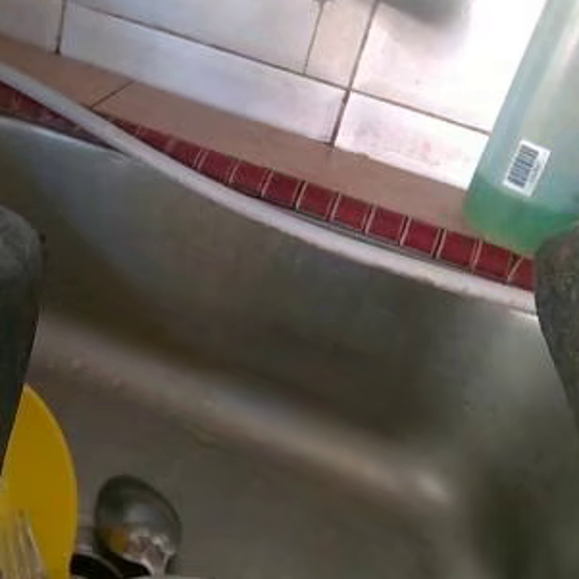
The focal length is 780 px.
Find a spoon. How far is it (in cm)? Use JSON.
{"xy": [135, 520], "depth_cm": 38.7}
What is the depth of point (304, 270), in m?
0.407
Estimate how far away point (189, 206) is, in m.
0.415
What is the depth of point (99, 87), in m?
0.474
